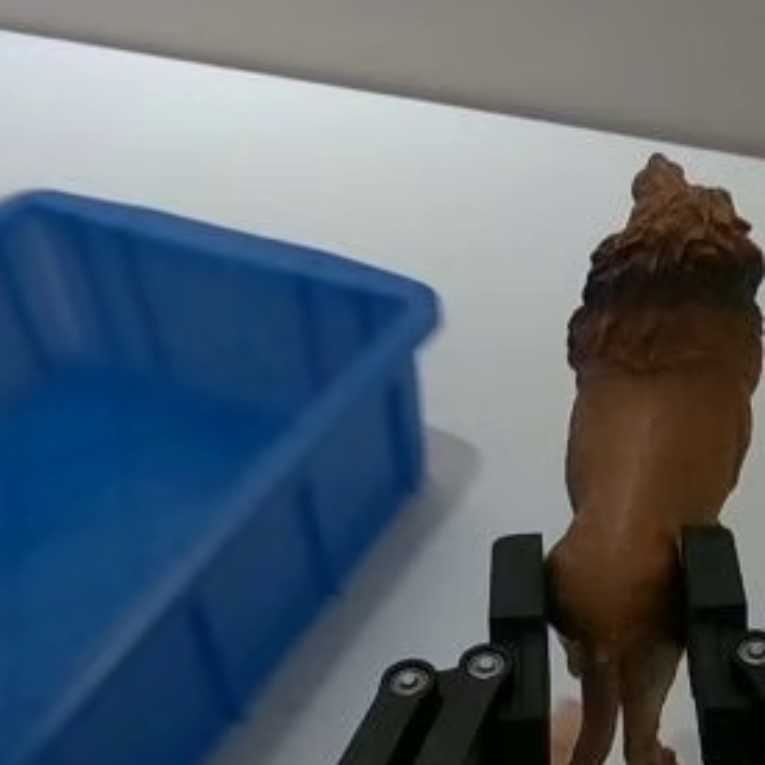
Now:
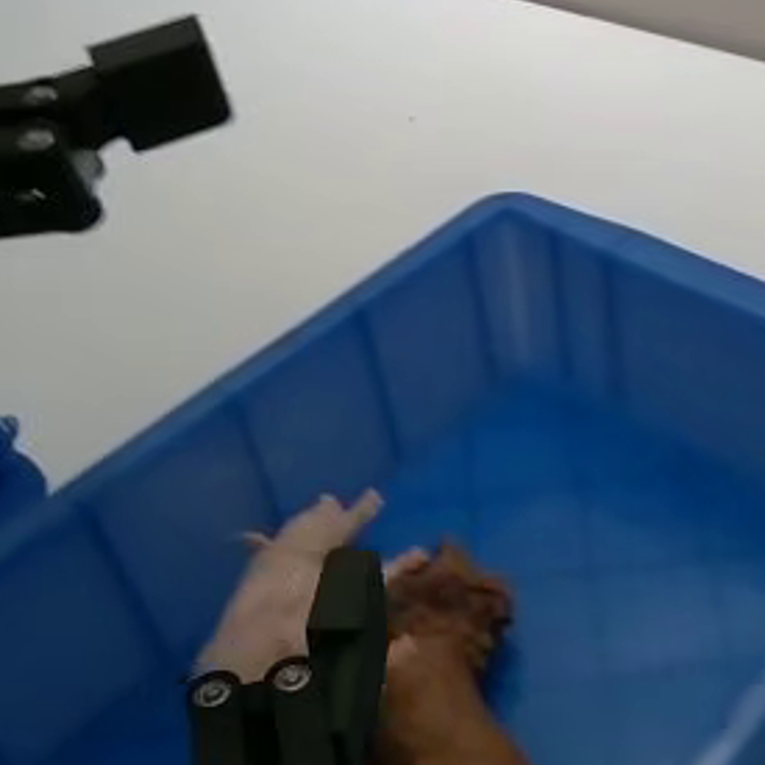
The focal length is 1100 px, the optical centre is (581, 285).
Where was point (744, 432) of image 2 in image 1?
[267, 373]
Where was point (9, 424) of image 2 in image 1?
out of view
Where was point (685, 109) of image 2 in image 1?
[245, 126]
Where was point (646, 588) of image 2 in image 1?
[185, 516]
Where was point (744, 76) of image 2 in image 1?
[301, 94]
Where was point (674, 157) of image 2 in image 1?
[232, 167]
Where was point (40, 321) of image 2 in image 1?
out of view
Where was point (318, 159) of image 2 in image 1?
out of view
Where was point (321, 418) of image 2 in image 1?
out of view
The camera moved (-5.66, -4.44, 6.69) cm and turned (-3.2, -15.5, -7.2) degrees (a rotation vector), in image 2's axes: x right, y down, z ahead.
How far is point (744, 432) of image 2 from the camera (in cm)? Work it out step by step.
Match in image 1: (267, 373)
Lens distortion: small
Without the rotation = (267, 373) rotated by (3.2, 15.5, 7.2) degrees = (568, 289)
Disparity in x = 568 - 744 = -176 px
Pixels from centre = 568 - 581 = -13 px
Depth = (focal length * move right - pixels from centre * move ahead) / disparity = (1100 * (-5.66) - (-13) * 6.69) / (-176) = (-6226 - (-86.97)) / (-176) = -6139.03 / (-176) = 34.9 cm
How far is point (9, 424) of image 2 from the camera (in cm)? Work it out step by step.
Match in image 1: out of view, so can't triangulate
Depth ~ 35.5 cm
